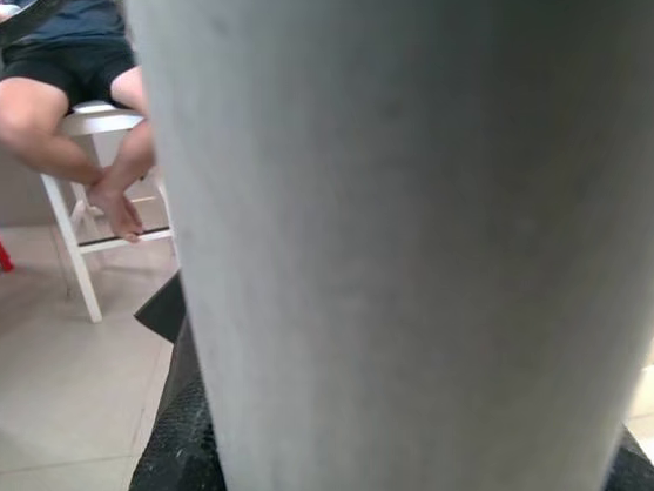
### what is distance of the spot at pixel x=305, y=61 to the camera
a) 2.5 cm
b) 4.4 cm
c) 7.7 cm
b

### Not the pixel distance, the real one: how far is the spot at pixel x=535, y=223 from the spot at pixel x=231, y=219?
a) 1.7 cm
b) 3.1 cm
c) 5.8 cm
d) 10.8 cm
b

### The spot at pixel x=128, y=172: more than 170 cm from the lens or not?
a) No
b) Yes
a

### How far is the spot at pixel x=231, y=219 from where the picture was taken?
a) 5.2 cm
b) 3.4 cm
a

